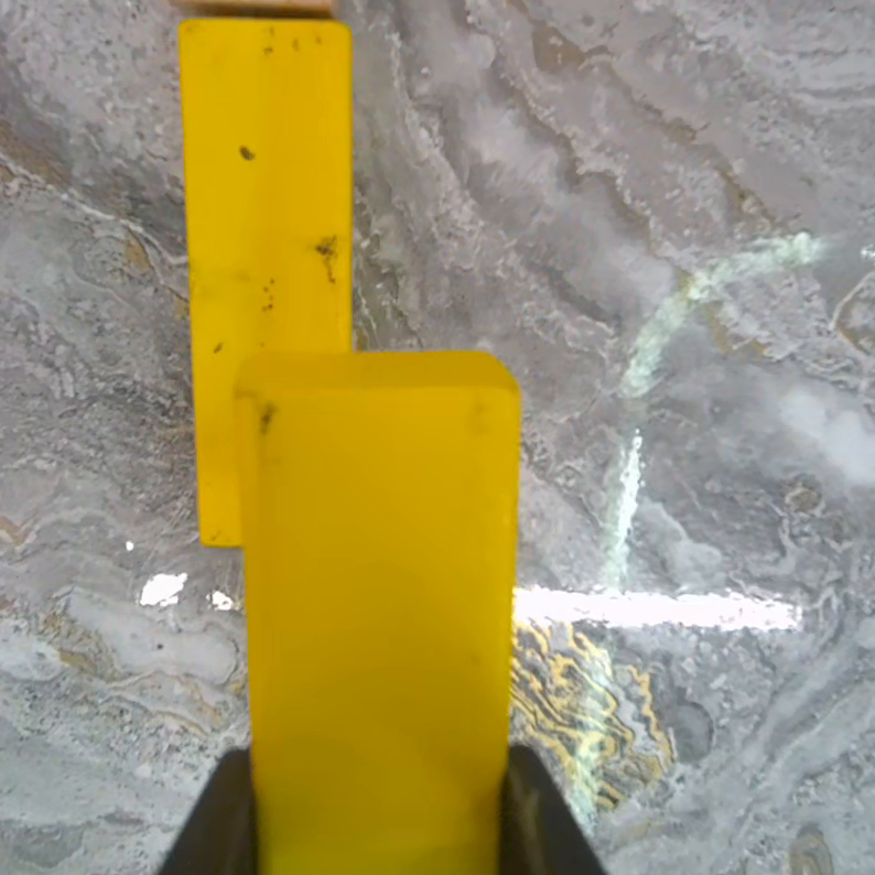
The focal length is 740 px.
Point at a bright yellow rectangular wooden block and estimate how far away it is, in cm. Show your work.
Pixel: (268, 73)
Endpoints: (190, 283), (350, 277)
Size in the image = sqrt((350 - 190)**2 + (283 - 277)**2) = 160 px
True size ~ 2.9 cm
Distance from the camera = focal length * true size / size in the image = 740 * 2.9 / 160 = 13.4 cm
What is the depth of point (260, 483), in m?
0.075
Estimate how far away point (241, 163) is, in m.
0.130
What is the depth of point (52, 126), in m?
0.143
